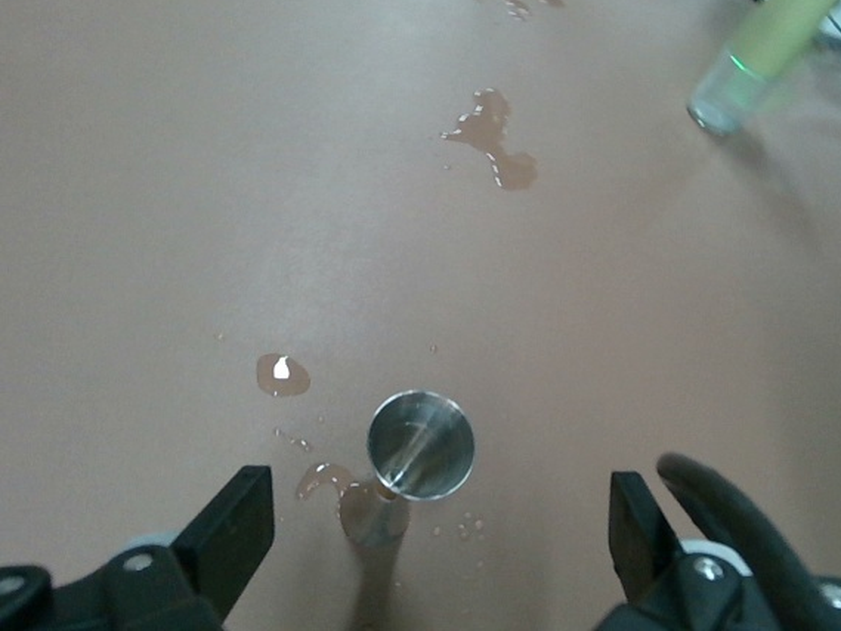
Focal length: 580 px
Operator: If the end effector travels 20 cm straight along where it's pointed, does it stop short of the metal jigger? Write 1 for yes and 0 for no.
Robot: 0
Operator: Hey, is the hand aimed at the metal jigger to within about 1 cm? Write 1 for yes and 0 for no.
Robot: 0
